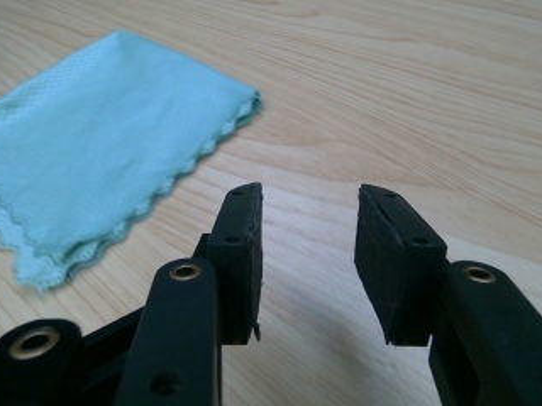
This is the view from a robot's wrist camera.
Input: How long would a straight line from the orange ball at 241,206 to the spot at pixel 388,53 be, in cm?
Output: I can't answer that: there isn't an orange ball in the photo.
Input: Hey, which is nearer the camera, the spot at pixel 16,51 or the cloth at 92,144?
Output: Should be the cloth at 92,144.
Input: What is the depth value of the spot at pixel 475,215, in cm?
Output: Roughly 14 cm from the viewpoint.
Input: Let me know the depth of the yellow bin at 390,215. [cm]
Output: I can't tell, because I don't see any yellow bin.
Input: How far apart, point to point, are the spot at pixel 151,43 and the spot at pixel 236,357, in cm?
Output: That's roughly 20 cm.
